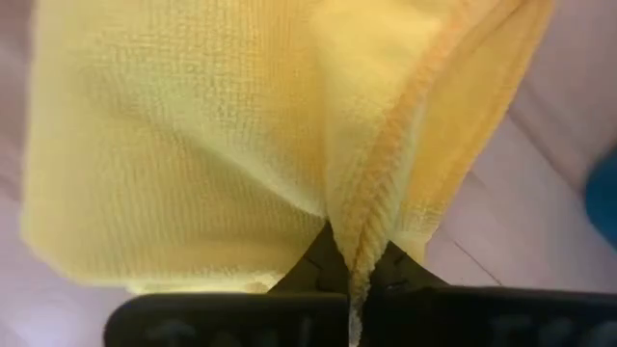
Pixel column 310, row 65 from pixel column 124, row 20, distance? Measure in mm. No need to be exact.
63

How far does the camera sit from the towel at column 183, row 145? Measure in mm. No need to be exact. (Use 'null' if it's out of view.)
110

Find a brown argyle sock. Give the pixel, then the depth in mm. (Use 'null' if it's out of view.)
null

